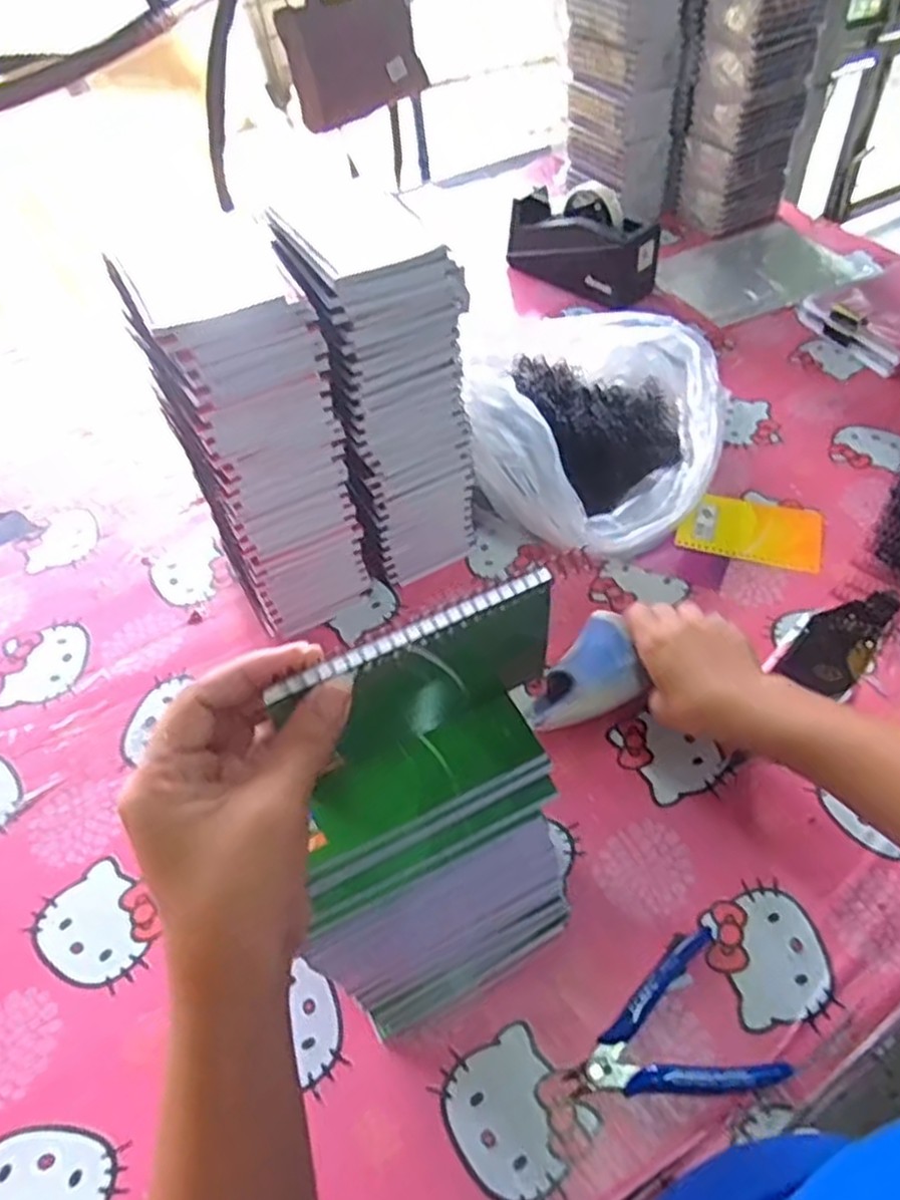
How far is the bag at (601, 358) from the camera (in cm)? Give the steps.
Edges: (461, 398), (726, 398)
Actual span across the view ≈ 26.0 cm
Span in pixels = 726 − 461 = 265 px
Focal length ≈ 770 px
Distance = focal length × actual span / span in pixels = 770 × 26.0 / 265 = 75.5 cm
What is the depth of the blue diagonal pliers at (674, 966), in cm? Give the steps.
Edges: (569, 1074), (793, 1074)
Actual span across the view ≈ 13.1 cm
Span in pixels = 793 − 569 = 224 px
Distance = focal length × actual span / span in pixels = 770 × 13.1 / 224 = 45.0 cm
